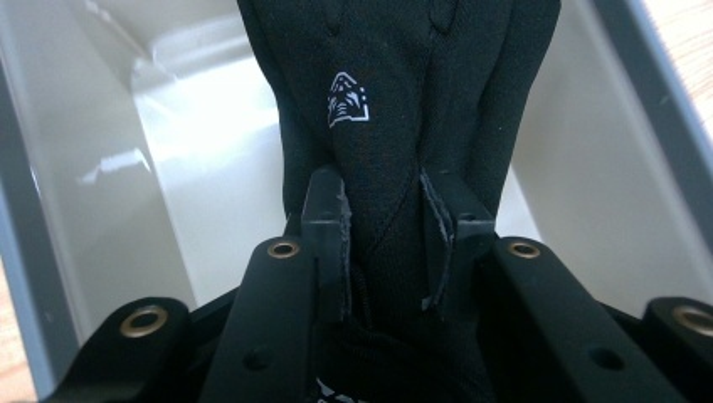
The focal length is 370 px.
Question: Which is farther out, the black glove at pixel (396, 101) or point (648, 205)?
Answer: point (648, 205)

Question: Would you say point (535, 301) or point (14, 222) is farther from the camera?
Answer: point (14, 222)

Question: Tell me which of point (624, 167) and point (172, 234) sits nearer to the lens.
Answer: point (624, 167)

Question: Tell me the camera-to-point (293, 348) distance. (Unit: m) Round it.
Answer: 0.05

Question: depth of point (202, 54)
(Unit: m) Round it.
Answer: 0.19

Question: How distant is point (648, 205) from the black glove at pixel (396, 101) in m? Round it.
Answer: 0.11

